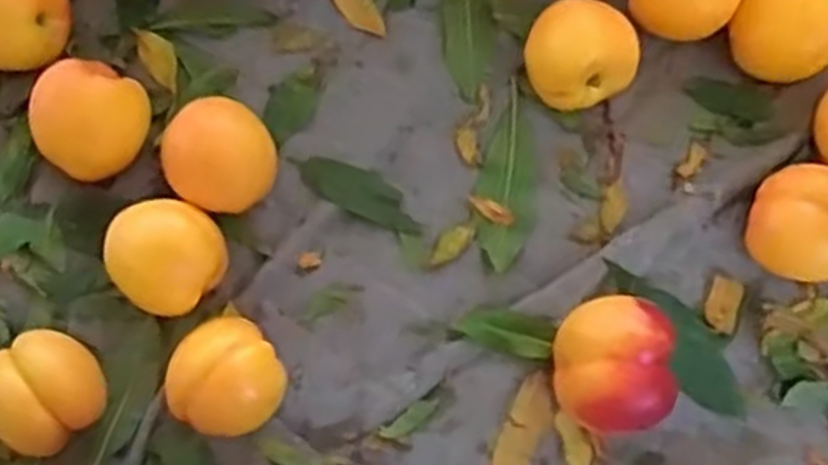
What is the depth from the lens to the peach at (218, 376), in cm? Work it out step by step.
Edges: (163, 381), (288, 381)
Physical span parallel to the image plane ≈ 6.8 cm
Span in the image = 288 − 163 = 125 px
Focal length ≈ 980 px
Depth = focal length × physical span ÷ span in the image = 980 × 6.8 ÷ 125 = 53.3 cm
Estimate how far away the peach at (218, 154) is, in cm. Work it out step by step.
Edges: (159, 154), (278, 154)
Physical span parallel to the image plane ≈ 6.7 cm
Span in the image = 278 − 159 = 119 px
Depth = focal length × physical span ÷ span in the image = 980 × 6.7 ÷ 119 = 55.2 cm
